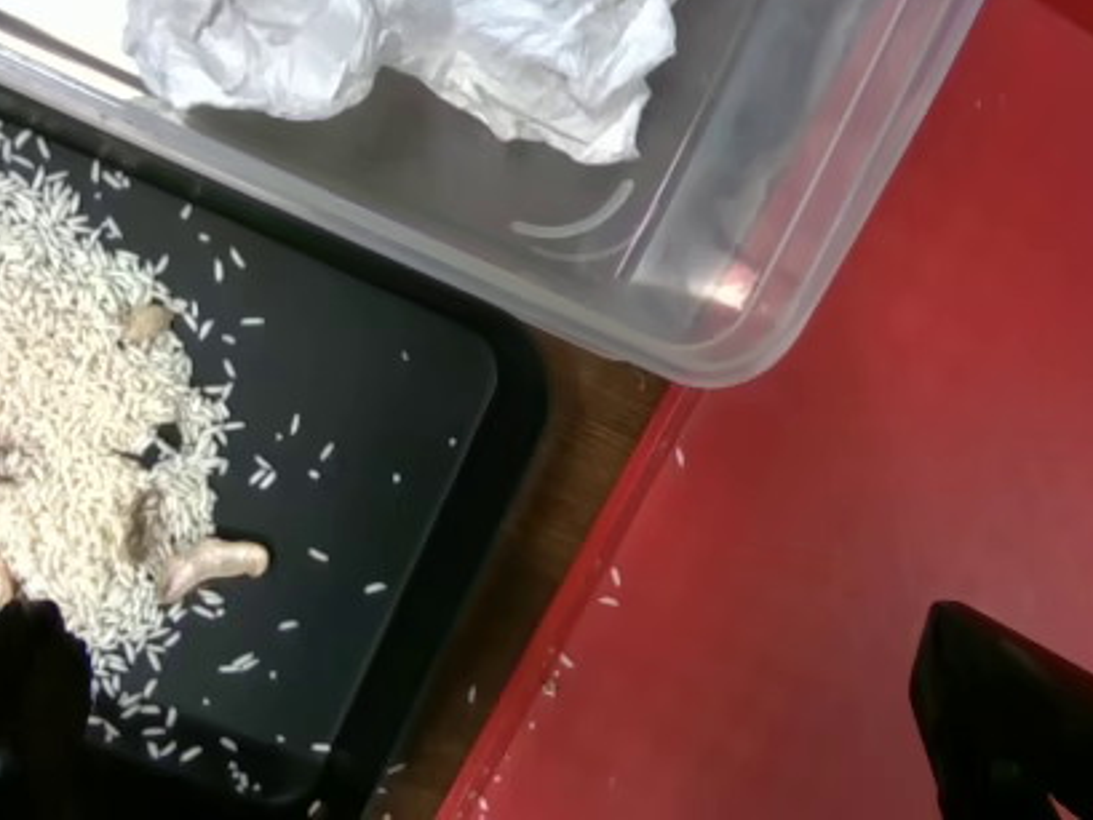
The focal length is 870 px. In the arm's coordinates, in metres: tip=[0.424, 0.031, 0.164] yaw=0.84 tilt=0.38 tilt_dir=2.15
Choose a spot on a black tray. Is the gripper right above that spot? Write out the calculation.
Black tray: pixel (367, 393)
Spot straight below the gripper: (440, 402)
Offset right in the picture ≈ -0.023 m
Offset up in the picture ≈ 0.003 m
Picture right, in the arm's axes = (cos(yaw), sin(yaw)) = (cos(0.84), sin(0.84)) = (0.667, 0.745)
Picture up, in the arm's axes = (-sin(yaw), cos(yaw)) = (-0.745, 0.667)
Move = offset right × picture right + offset up × picture up = -0.023 × (0.667, 0.745) + 0.003 × (-0.745, 0.667) = (-0.018, -0.015) m
Target = tip + move = (0.424, 0.031) + (-0.018, -0.015) = (0.406, 0.016) m
Length of the move = √((-0.018)² + (-0.015)²) = 0.023 m
Lined up (within 0.02 m)? 0.023 ≥ 0.02, so no
